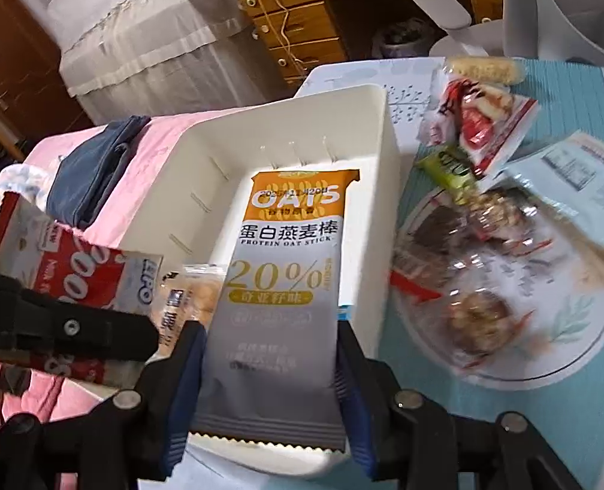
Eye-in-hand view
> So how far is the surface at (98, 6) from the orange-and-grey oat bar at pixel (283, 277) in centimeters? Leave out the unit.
212.0
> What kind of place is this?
It looks like a room in a home, with a table beside a pink-covered bed.
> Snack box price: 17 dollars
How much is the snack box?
The snack box costs 17 dollars.
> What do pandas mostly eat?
Pandas mostly eat bamboo.
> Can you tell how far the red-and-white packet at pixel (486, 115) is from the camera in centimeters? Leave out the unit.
26.4
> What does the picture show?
A black gripper holds an orange-and-grey oat bar over a white plastic bin, with other packaged snacks nearby.
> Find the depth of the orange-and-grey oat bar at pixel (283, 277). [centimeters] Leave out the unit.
12.9
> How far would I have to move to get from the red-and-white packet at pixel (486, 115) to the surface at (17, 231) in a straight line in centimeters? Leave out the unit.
32.3
